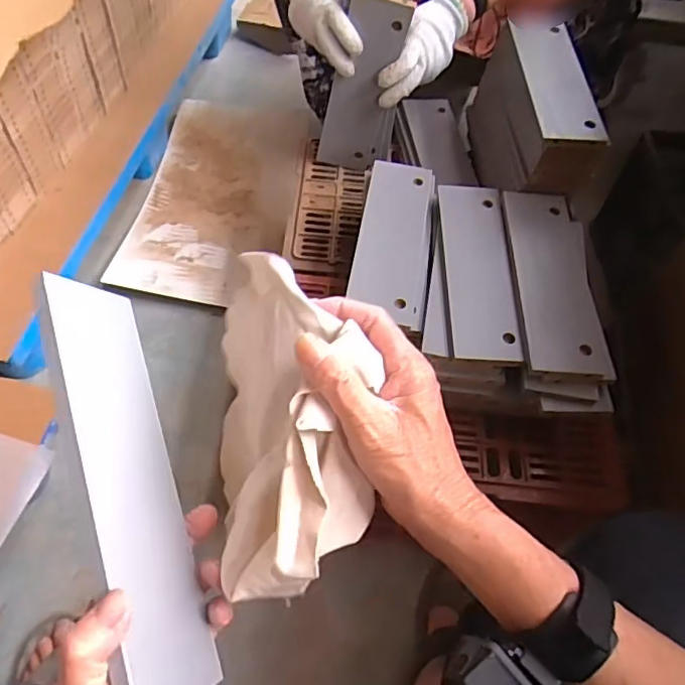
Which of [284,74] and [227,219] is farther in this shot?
[284,74]

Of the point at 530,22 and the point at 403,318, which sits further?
the point at 530,22

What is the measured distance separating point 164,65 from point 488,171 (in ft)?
2.507

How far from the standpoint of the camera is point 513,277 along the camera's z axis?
678mm

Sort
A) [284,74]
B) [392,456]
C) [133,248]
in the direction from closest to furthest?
[392,456] < [133,248] < [284,74]

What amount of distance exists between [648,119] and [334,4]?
0.835m

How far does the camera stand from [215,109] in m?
1.234

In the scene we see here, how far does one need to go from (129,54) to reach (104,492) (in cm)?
100.6

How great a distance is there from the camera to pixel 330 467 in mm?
341

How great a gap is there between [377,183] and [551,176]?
21.9 centimetres

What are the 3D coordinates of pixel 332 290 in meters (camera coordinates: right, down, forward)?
(-0.013, -0.072, 0.799)

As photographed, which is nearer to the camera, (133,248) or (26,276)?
(26,276)

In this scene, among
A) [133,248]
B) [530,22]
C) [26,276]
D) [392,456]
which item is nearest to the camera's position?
[392,456]

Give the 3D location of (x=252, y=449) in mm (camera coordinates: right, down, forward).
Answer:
(-63, 75, 401)

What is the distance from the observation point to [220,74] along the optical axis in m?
1.374

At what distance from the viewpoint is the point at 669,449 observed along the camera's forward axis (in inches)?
26.54

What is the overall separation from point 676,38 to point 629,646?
133.5cm

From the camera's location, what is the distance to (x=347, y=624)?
768 millimetres

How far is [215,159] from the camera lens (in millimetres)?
1208

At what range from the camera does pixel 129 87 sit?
110.3 cm

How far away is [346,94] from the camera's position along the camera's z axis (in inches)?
31.34

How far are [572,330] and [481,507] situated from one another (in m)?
0.374

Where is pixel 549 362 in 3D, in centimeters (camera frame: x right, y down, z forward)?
(22.2, 2.1, 61.6)
